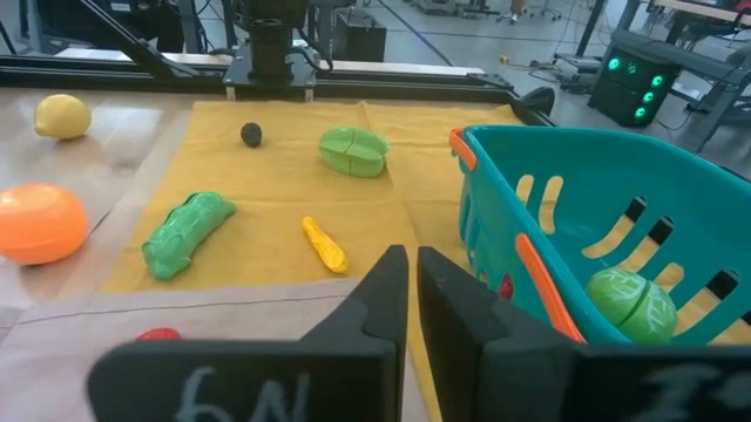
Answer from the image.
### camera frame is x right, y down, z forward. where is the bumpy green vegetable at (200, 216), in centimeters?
(-13.0, 0.6, 28.5)

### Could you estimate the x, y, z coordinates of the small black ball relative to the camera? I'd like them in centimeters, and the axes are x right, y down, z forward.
(-13.2, -8.0, 41.2)

